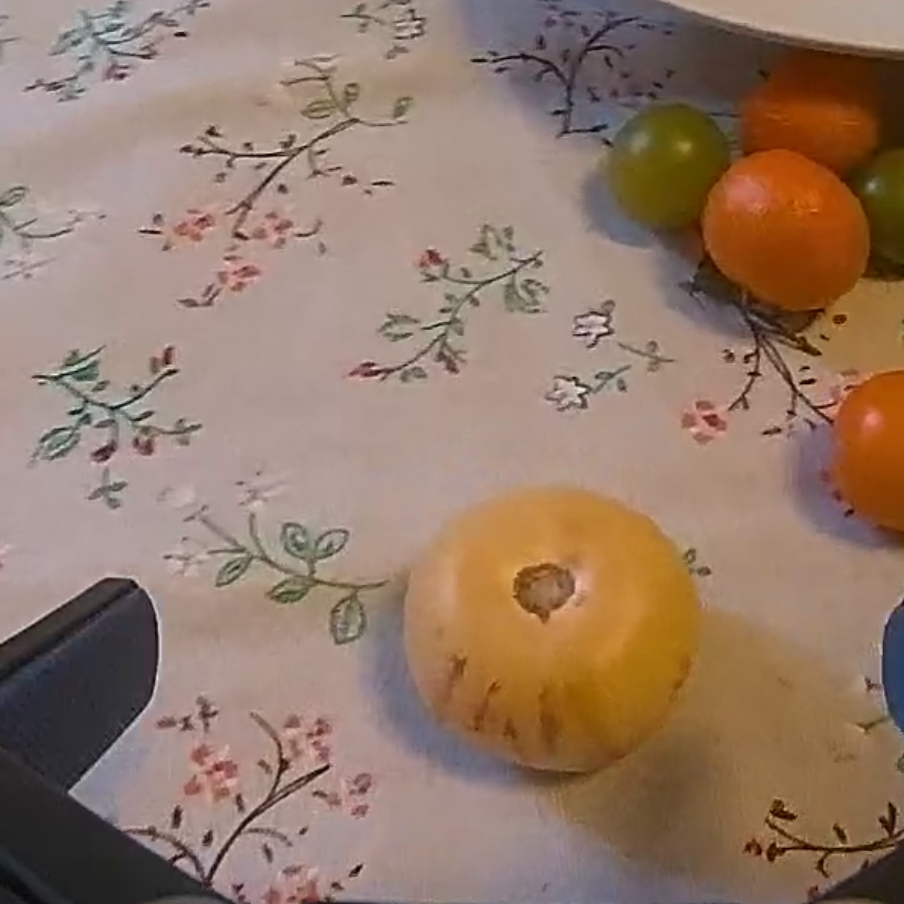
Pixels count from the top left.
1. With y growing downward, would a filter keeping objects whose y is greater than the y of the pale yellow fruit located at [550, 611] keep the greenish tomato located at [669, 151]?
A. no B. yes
A
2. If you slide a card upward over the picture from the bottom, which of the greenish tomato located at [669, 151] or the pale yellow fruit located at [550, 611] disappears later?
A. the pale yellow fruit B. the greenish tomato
B
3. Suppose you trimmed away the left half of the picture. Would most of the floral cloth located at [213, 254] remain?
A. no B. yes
A
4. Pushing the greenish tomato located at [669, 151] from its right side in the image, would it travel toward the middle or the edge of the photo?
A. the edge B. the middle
B
